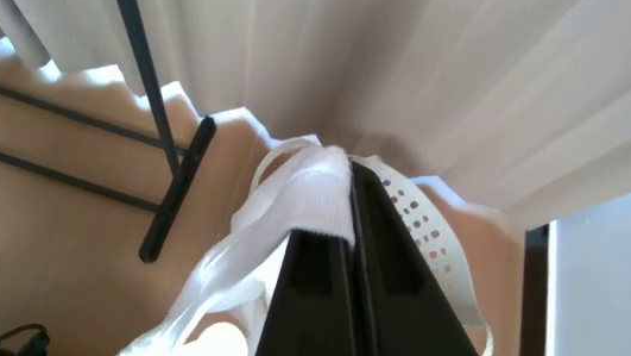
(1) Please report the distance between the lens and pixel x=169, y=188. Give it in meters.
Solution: 0.942 m
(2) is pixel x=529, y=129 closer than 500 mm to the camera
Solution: no
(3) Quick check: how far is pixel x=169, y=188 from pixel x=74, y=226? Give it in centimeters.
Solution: 23.0 cm
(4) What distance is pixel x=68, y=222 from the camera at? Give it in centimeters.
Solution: 89.0 cm
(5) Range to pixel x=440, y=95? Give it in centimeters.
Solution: 78.3 cm
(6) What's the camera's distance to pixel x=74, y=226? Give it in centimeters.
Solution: 88.9 cm
